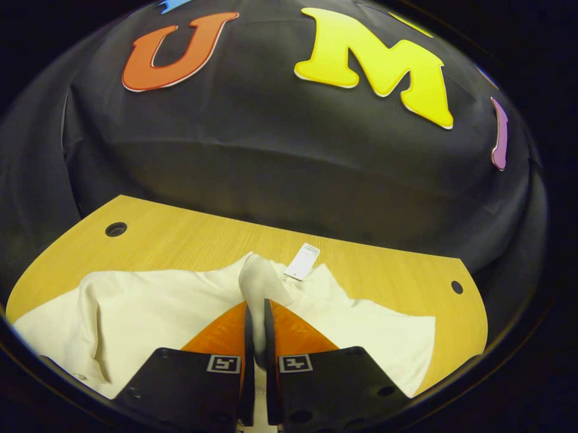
The cream garment located at (144, 313) or the white tag located at (303, 261), farther from camera?
a: the cream garment
b: the white tag
b
How far apart are the white tag located at (303, 261) and the cream garment located at (144, 313) in real space, point to point?
a: 55.0 centimeters
b: 198.4 centimeters
c: 104.4 centimeters
d: 28.9 centimeters
d
Is it the case that point (296, 312) lies farther from the camera than the wooden table located at (186, 237)?
a: Yes
b: No
b
How far into the scene is point (162, 211), counting from the camera?
a: 86.8 centimeters
b: 40.8 centimeters
c: 184.8 centimeters
b
